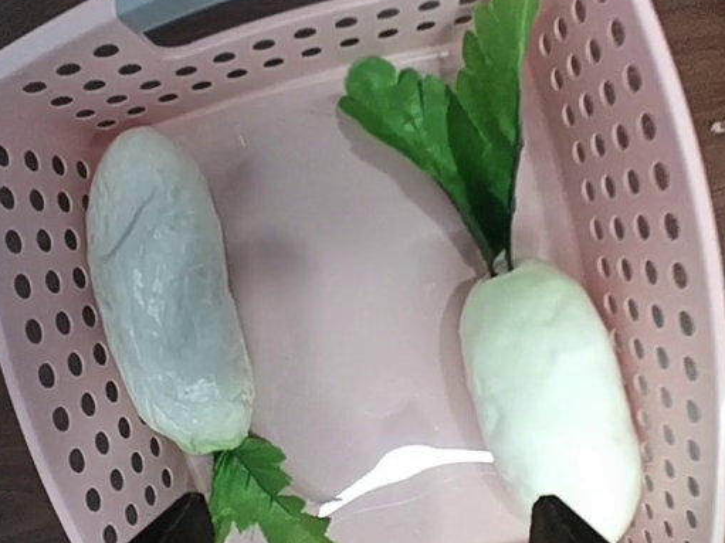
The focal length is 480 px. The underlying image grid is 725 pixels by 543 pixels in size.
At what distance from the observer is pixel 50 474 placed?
117 mm

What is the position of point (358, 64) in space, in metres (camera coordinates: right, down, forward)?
(-0.002, -0.084, 0.182)

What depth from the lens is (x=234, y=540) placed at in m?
0.200

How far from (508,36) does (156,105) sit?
133 mm

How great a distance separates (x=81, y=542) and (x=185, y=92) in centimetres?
16.5

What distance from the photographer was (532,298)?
0.150 metres

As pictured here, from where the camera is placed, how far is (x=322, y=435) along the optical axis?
196 mm

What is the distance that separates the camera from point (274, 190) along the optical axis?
18.9 centimetres

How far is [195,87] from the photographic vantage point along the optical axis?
16.6 cm

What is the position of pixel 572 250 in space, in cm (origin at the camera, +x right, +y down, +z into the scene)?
(8.7, -0.9, 18.6)

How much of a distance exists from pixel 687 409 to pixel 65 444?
201mm

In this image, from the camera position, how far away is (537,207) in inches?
7.37

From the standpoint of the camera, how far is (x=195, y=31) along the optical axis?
13.0 cm

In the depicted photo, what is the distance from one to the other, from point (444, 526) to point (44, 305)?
190 mm

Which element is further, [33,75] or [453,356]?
[453,356]

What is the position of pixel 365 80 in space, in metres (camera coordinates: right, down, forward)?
(0.001, -0.077, 0.182)

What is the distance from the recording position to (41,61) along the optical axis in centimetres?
11.2

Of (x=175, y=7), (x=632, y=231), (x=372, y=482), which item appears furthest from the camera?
(x=372, y=482)

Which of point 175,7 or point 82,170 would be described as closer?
point 175,7

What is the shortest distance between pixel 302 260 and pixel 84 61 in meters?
0.111

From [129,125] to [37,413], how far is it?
12.0 centimetres

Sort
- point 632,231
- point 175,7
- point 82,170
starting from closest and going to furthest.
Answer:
1. point 175,7
2. point 632,231
3. point 82,170
